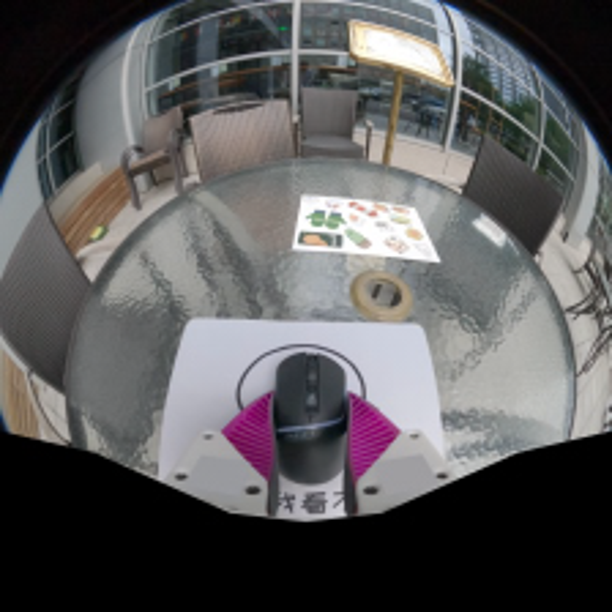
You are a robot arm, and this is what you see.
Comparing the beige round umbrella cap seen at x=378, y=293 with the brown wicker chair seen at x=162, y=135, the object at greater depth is the brown wicker chair.
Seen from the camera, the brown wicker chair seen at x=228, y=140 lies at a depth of 89.8 cm.
